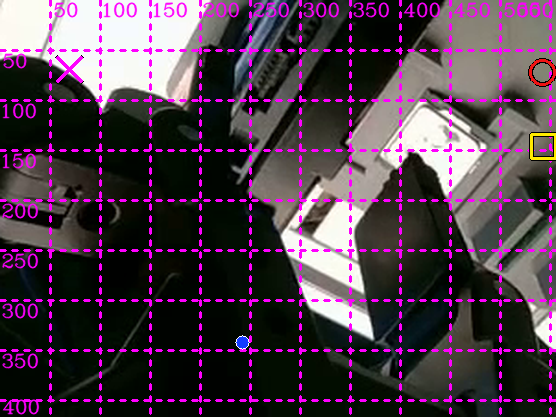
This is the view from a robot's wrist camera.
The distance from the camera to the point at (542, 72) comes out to 29 cm.
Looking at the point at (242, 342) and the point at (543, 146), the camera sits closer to the point at (242, 342).
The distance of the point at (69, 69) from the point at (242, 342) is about 26 cm.
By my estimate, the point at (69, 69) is 31 cm from the camera.
